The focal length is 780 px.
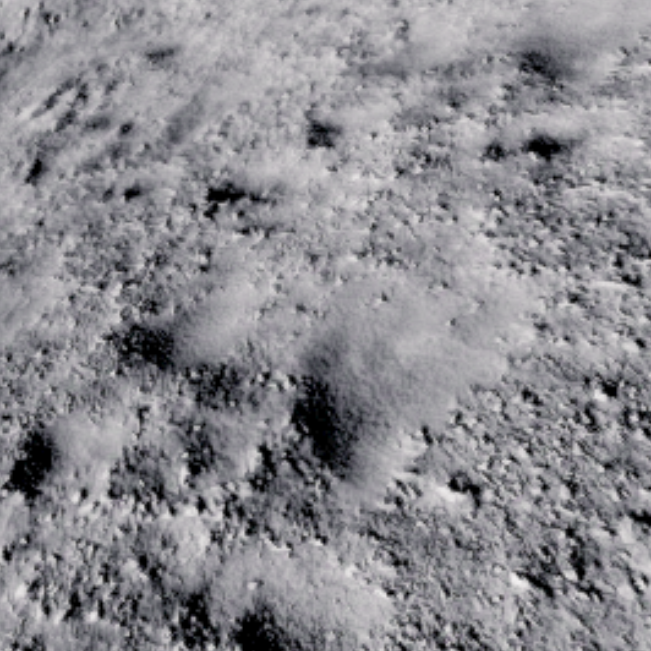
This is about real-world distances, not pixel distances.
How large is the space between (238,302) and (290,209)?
49.8 inches

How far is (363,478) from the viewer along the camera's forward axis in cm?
374

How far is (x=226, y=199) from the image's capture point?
23.4 feet

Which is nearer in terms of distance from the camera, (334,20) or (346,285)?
(346,285)

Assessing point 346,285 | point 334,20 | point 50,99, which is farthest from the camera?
point 50,99

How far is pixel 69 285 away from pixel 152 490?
321 cm

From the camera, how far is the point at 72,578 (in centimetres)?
377

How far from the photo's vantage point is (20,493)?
14.8ft

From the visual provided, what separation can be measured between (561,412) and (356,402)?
3.51ft

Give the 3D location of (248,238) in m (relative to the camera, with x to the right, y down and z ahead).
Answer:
(-0.63, -0.65, 6.37)

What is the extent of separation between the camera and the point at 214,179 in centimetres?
759

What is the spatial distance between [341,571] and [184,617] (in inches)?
29.4

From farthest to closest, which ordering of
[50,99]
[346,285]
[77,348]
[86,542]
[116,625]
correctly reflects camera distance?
[50,99] > [77,348] > [346,285] > [86,542] > [116,625]

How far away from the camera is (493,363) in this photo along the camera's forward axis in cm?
415

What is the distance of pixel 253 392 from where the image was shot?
4.62m

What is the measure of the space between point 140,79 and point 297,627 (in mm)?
9660

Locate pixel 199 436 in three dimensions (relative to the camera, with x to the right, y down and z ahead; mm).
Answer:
(-734, 658, 4428)

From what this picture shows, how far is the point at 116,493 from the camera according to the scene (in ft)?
13.9

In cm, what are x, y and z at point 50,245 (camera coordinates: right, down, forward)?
(-274, -75, 777)

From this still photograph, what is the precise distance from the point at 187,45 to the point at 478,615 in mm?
10495

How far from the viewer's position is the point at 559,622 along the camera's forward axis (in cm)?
282

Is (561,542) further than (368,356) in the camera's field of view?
No

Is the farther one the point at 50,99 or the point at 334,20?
the point at 50,99
